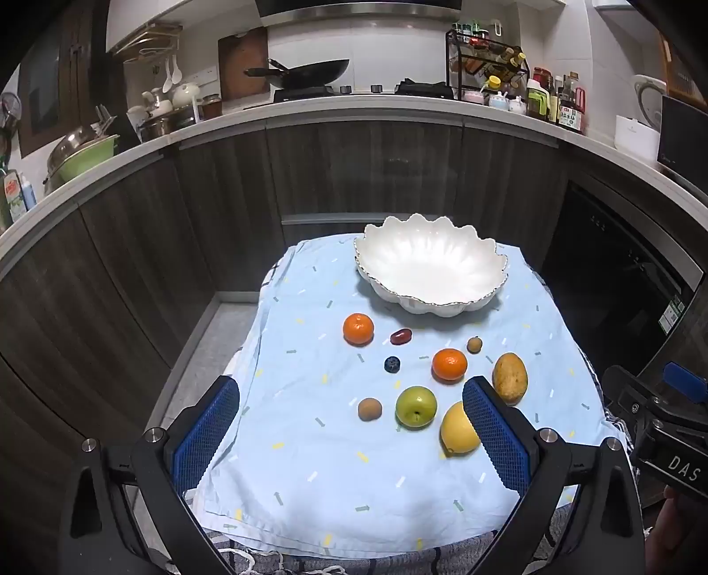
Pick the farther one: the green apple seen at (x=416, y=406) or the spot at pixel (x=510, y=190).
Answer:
the spot at pixel (x=510, y=190)
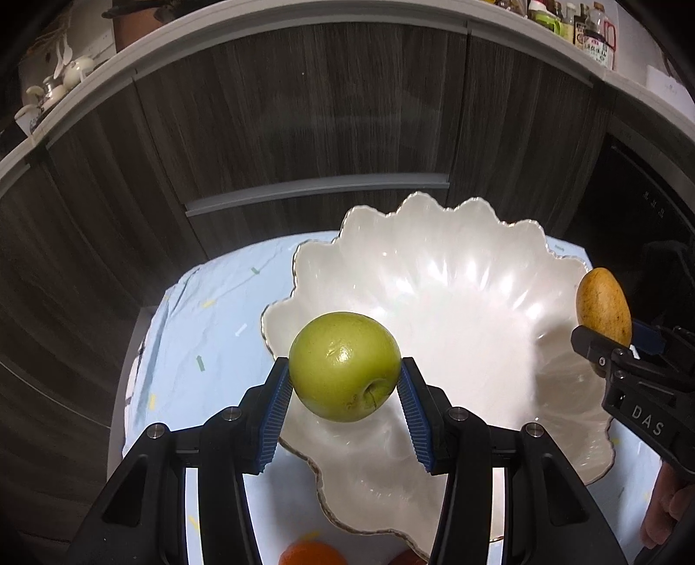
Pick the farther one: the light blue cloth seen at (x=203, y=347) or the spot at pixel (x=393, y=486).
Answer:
the light blue cloth seen at (x=203, y=347)
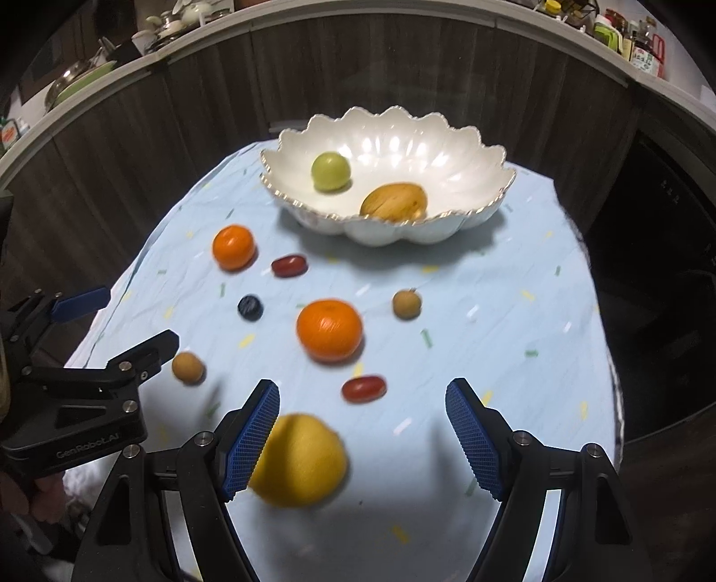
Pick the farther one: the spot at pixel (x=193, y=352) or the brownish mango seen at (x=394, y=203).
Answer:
the brownish mango seen at (x=394, y=203)
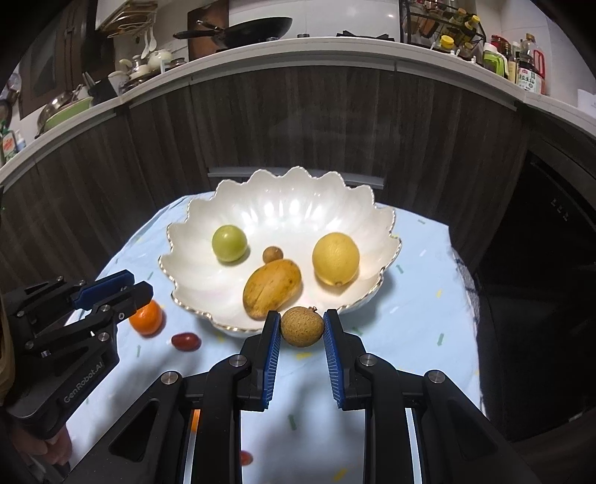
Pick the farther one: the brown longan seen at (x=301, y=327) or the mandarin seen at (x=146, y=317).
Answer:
the mandarin
